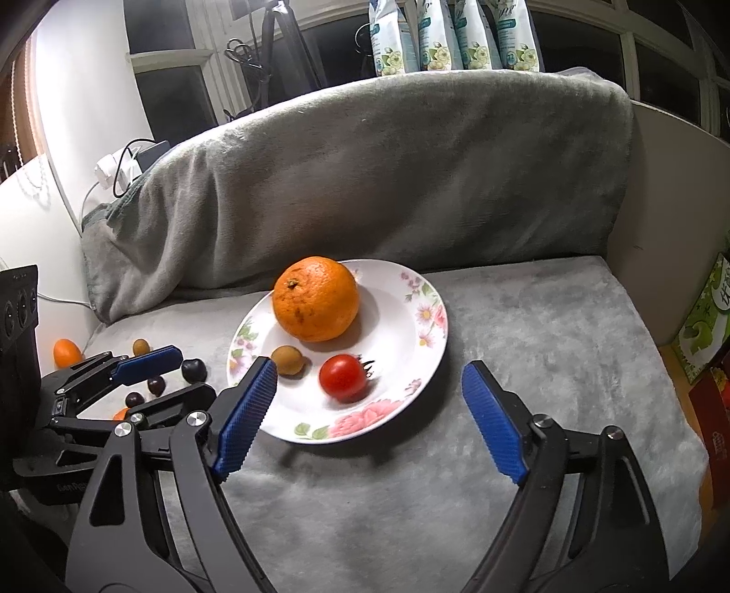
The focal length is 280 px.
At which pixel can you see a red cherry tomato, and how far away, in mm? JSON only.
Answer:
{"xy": [343, 377], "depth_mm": 182}

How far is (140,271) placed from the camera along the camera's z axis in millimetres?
346

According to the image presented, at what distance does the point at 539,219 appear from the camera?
232 mm

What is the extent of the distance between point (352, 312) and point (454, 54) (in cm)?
37.0

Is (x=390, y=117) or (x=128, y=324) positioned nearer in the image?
(x=390, y=117)

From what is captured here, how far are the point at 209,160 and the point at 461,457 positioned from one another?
0.329m

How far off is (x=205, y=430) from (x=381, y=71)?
0.436 metres

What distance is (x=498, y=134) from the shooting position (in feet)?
0.630

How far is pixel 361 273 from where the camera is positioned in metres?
0.273

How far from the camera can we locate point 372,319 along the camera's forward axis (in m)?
0.249

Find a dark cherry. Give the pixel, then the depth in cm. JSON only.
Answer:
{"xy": [194, 370], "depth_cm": 23.0}

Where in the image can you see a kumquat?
(67, 352)

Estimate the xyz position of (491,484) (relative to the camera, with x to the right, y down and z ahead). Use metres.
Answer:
(0.073, 0.115, 0.124)

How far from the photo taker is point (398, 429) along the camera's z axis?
0.562 ft

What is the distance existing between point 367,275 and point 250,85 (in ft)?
3.454

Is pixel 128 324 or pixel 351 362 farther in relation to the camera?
pixel 128 324

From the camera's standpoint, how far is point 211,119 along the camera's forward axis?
807 mm

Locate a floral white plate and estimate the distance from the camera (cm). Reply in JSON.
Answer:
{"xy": [411, 315], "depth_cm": 22.6}

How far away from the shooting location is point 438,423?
6.61 inches

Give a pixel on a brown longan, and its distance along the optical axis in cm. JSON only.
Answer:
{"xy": [288, 361], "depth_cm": 21.3}

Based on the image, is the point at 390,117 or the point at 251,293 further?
the point at 251,293

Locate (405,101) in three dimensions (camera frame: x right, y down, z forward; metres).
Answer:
(0.031, -0.150, 0.189)
